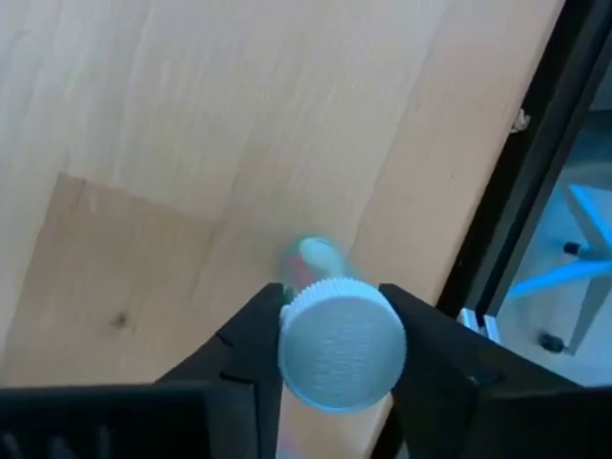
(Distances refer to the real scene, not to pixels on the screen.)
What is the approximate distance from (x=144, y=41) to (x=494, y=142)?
12.9 cm

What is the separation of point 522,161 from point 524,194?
13 mm

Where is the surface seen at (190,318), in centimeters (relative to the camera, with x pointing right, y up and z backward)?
(-3.8, -2.9, -13.5)

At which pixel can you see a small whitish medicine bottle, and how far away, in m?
[341,343], 0.080 m

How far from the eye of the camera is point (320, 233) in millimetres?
145

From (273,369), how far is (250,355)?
0.040 ft

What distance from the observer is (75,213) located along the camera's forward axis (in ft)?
0.384

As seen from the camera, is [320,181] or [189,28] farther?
[320,181]

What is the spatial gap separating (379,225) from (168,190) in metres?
0.075

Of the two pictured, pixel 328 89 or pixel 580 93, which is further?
pixel 580 93

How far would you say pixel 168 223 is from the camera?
12.7cm

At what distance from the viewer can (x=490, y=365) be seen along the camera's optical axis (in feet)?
0.209

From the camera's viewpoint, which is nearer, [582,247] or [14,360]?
[14,360]

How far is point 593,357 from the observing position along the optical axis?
57.58 inches

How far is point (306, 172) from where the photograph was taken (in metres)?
0.138

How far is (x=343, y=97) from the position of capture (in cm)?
13.7

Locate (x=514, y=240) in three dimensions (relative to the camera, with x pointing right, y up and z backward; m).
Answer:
(0.087, -0.005, -0.173)

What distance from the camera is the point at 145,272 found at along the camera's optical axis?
12.7 cm
